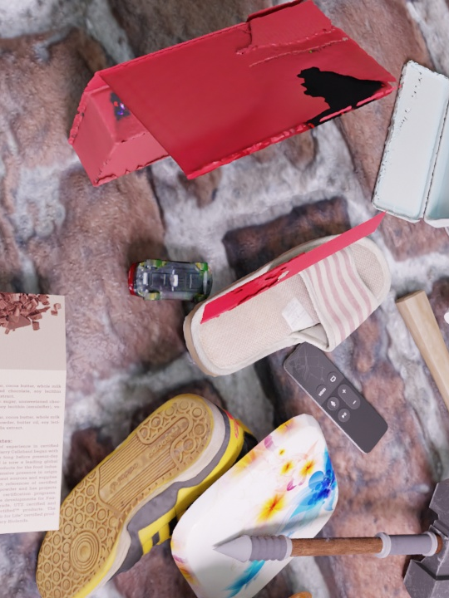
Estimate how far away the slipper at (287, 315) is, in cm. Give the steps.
Opposite edges: (197, 366), (383, 255)
True size across the view ≈ 23.2 cm
Apparent size = √((383 − 197)² + (366 − 255)²) = 217 px
Focal length ≈ 760 px
Distance from the camera = focal length × true size ÷ apparent size = 760 × 23.2 ÷ 217 = 81.3 cm
